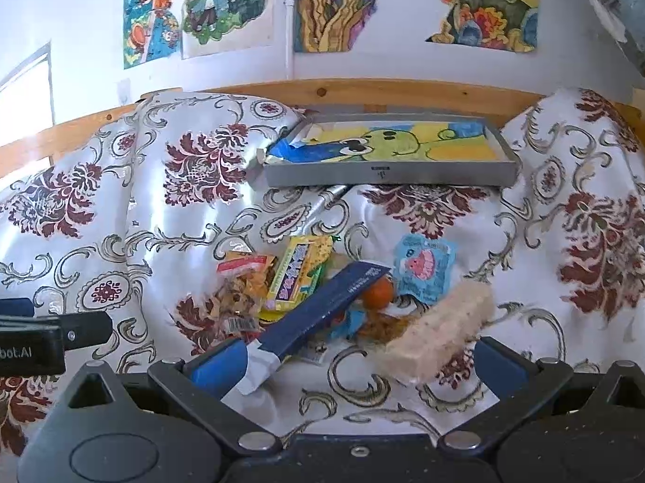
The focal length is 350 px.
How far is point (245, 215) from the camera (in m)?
0.48
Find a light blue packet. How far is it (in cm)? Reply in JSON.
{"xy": [425, 261], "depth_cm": 37.4}
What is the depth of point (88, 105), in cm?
82.5
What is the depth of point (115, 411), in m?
0.05
